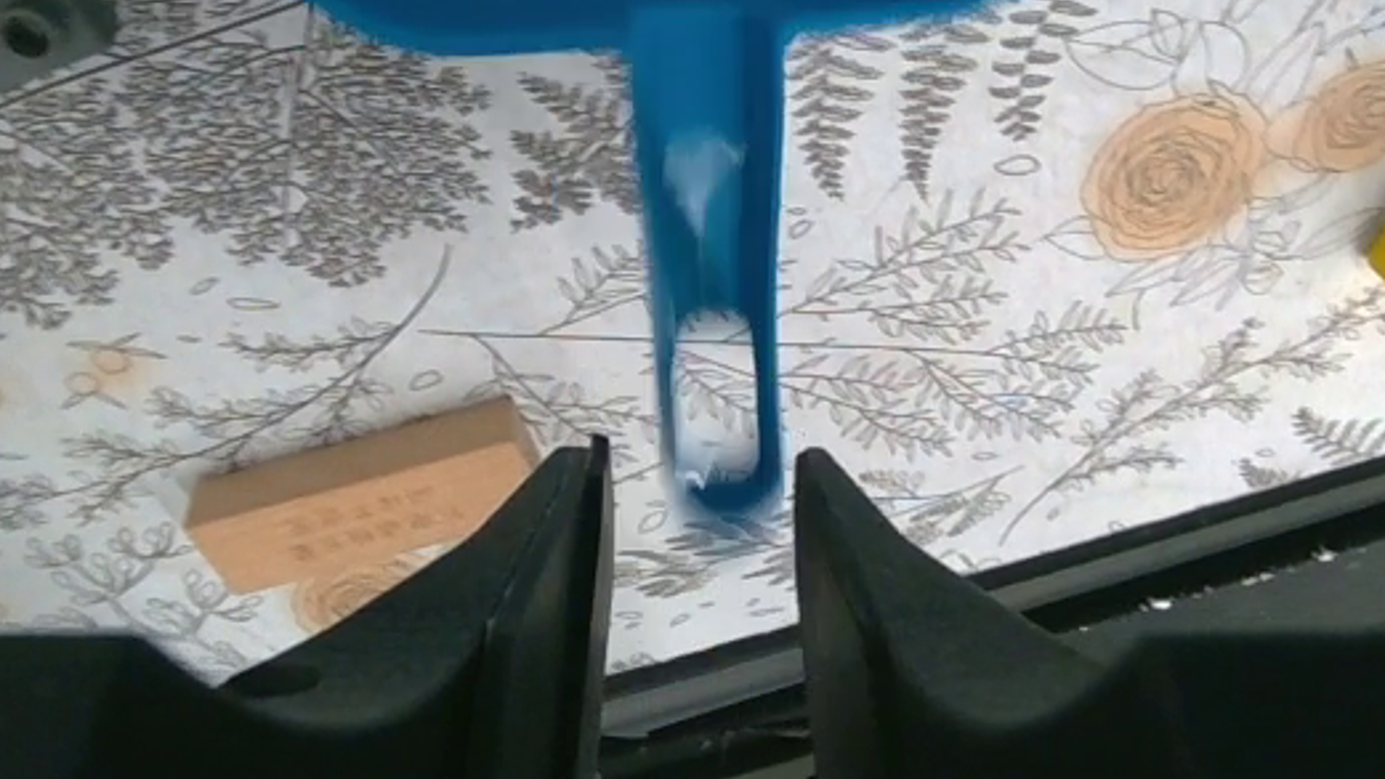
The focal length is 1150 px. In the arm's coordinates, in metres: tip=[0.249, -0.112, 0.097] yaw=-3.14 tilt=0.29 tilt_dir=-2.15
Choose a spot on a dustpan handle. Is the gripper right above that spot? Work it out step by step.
Dustpan handle: pixel (703, 49)
Spot straight below the gripper: (627, 139)
Error right in the image ≈ 0.001 m
Error up in the image ≈ 0.056 m
Image right, in the arm's axes = (cos(yaw), sin(yaw)) = (cos(-3.14), sin(-3.14)) = (-1.000, -0.002)
Image up, in the arm's axes = (-sin(yaw), cos(yaw)) = (0.002, -1.000)
Move = error right × image right + error up × image up = 0.001 × (-1.000, -0.002) + 0.056 × (0.002, -1.000) = (-0.001, -0.056) m
Goal = tip + move = (0.249, -0.112) + (-0.001, -0.056) = (0.248, -0.168) m
Distance to move = √((-0.001)² + (-0.056)²) = 0.056 m
Lined up (within 0.02 m)? 0.056 ≥ 0.02, so no
